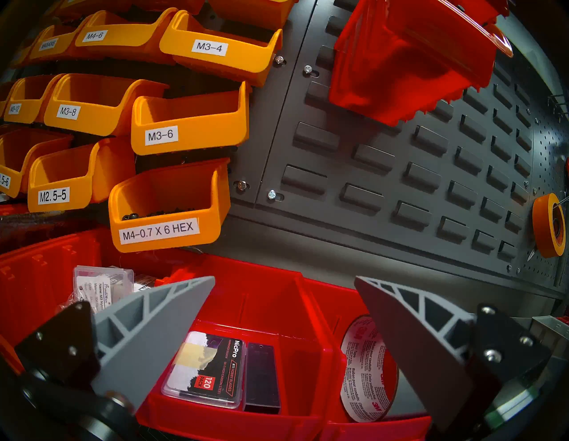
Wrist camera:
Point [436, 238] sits 275 mm from the camera.
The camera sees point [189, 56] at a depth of 145 mm.
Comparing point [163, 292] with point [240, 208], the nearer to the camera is point [163, 292].
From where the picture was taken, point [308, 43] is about 228 mm away.
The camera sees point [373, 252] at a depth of 272 mm.
